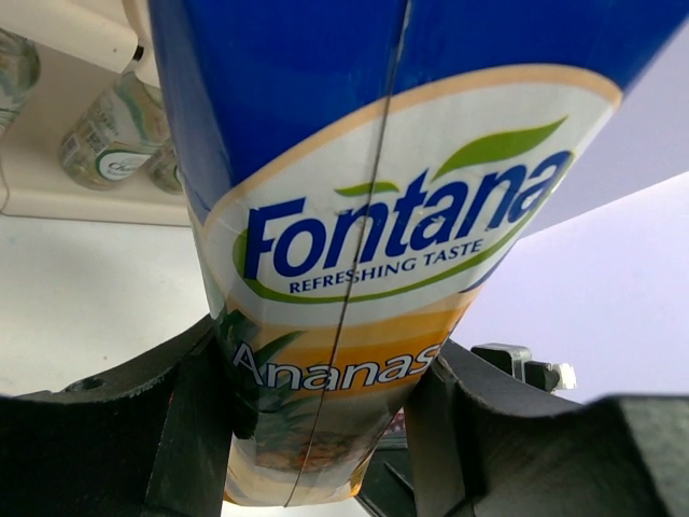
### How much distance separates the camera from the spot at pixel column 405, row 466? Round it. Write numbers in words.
Twenty-four centimetres.

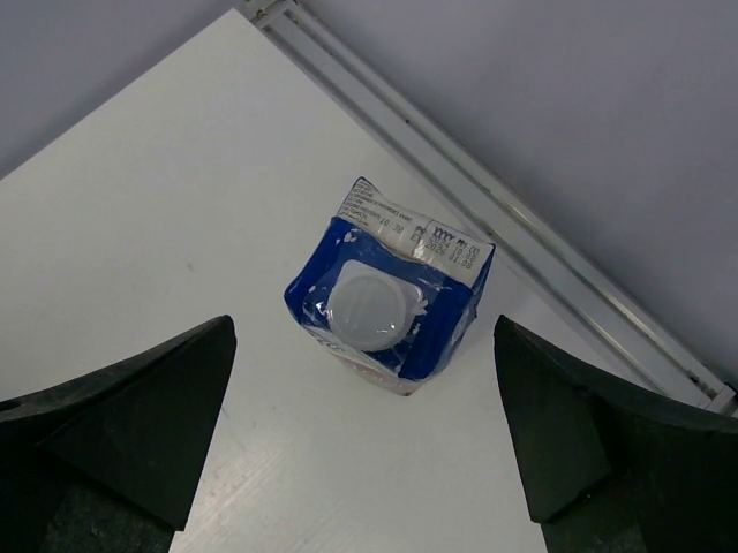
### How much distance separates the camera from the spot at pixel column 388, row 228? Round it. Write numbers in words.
Seventeen centimetres.

